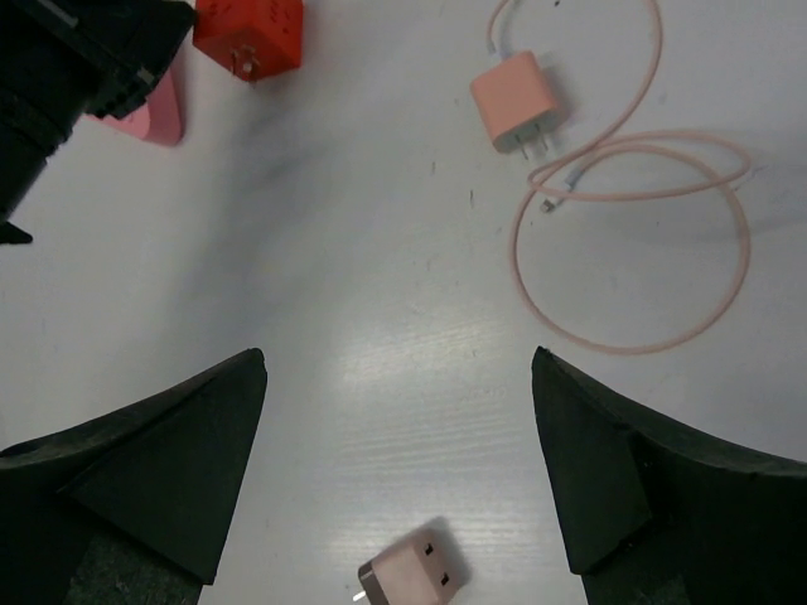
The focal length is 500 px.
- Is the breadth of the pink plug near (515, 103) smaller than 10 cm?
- yes
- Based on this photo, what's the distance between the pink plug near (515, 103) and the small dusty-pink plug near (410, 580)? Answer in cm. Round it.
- ~28 cm
